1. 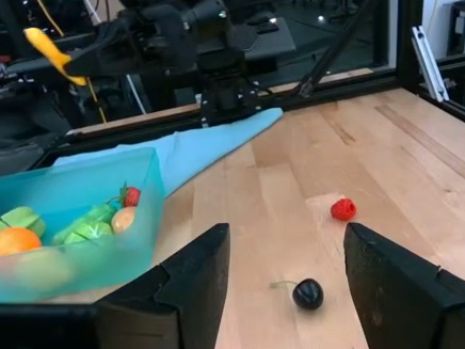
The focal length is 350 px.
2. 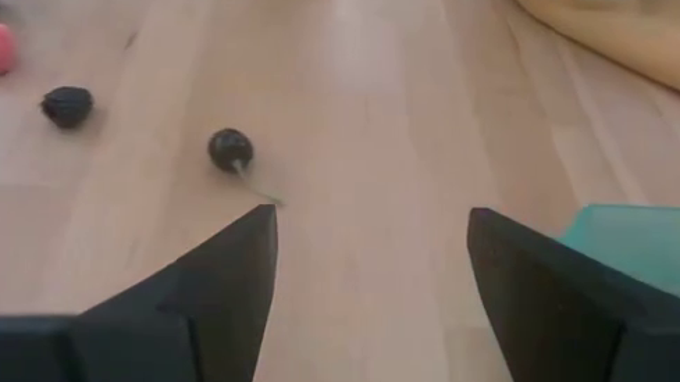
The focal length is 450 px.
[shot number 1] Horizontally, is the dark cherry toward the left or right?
right

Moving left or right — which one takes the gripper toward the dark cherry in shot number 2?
left

